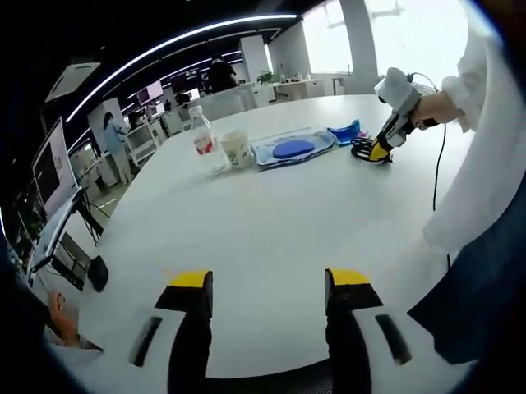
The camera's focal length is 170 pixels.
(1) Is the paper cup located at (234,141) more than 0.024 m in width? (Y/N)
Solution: Y
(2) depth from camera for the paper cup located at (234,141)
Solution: The depth is 0.367 m.
